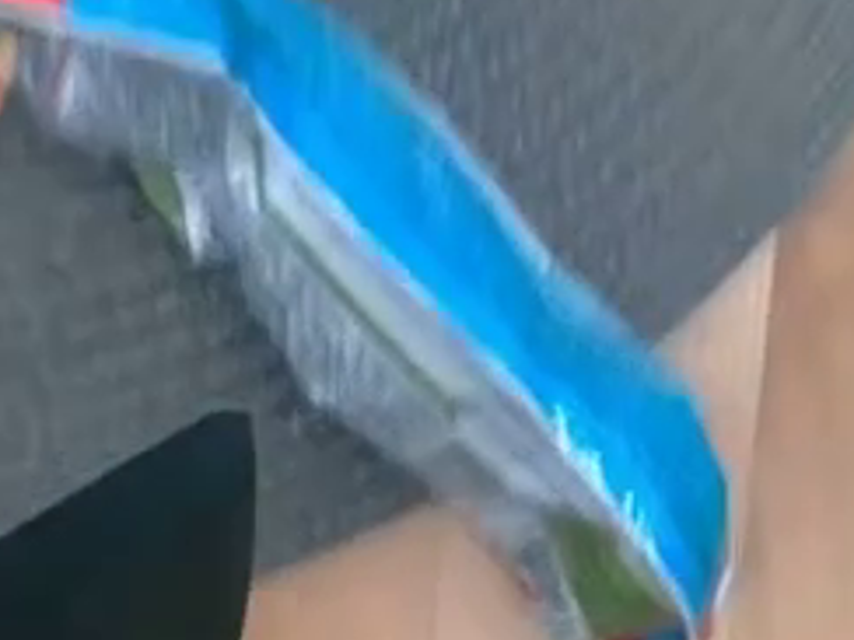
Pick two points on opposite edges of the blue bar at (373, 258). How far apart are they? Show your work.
Actual size ≈ 3.6 cm
Edges: (282, 356), (474, 152)
Size in pixels = sqrt((474 - 282)^2 + (356 - 152)^2) = 280 px
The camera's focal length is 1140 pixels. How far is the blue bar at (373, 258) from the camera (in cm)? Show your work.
Depth = focal length * actual size / size in pixels = 1140 * 3.6 / 280 = 14.7 cm
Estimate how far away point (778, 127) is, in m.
0.171
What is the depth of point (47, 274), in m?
0.151
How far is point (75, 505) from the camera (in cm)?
8.2
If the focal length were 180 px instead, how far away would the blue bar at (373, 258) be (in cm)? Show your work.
Depth = focal length * actual size / size in pixels = 180 * 3.6 / 280 = 2.3 cm
